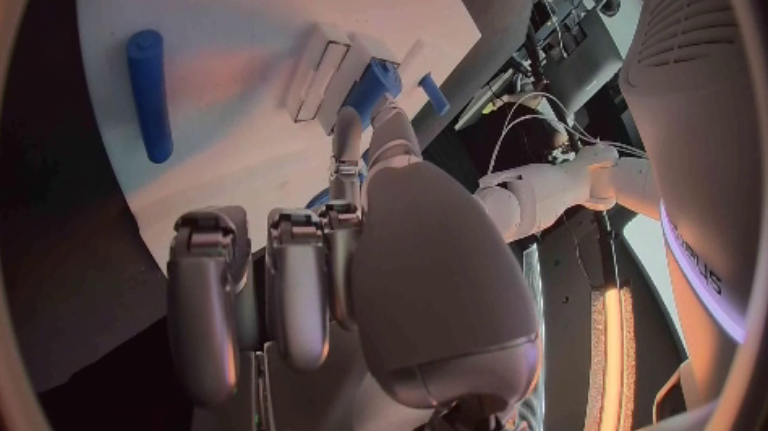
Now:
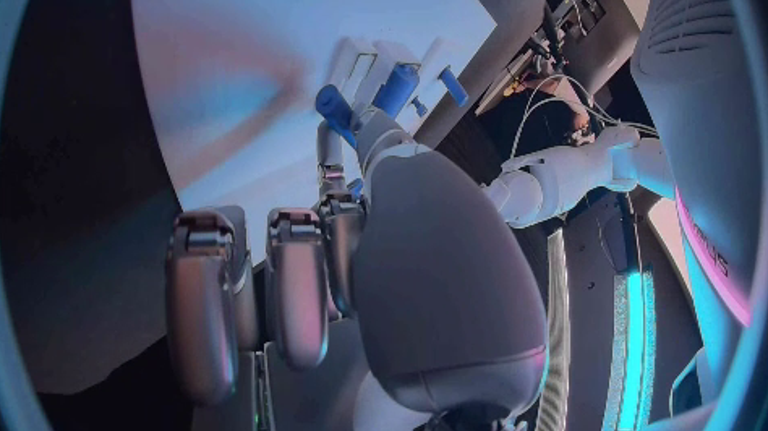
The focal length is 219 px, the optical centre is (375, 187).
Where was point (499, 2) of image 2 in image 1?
[485, 12]
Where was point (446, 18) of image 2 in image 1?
[429, 19]
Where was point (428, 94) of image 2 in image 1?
[408, 101]
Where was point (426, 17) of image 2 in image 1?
[408, 14]
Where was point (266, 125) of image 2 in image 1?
[225, 115]
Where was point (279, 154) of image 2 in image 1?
[241, 151]
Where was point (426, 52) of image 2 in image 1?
[407, 54]
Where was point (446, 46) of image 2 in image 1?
[428, 50]
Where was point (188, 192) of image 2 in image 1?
[139, 183]
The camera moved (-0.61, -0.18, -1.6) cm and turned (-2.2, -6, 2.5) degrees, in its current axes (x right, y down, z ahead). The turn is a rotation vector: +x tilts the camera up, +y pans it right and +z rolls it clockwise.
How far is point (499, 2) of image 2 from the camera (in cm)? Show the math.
Same point in image 1: (485, 12)
Lens distortion: too large to triangulate
Estimated depth: about 22.0 cm
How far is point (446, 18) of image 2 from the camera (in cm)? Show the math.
Same point in image 1: (429, 19)
Lens distortion: too large to triangulate
Estimated depth: about 17.4 cm
